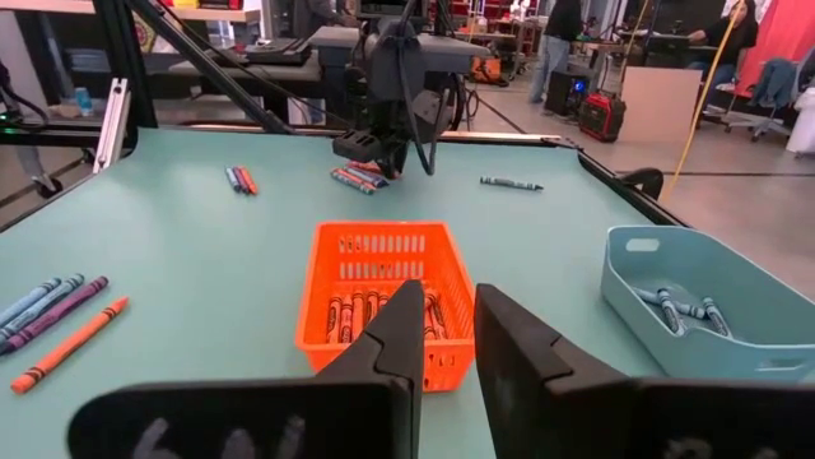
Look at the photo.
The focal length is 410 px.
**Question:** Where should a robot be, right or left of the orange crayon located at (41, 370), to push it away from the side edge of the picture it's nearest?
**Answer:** left

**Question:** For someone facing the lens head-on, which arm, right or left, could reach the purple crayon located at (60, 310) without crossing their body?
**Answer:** right

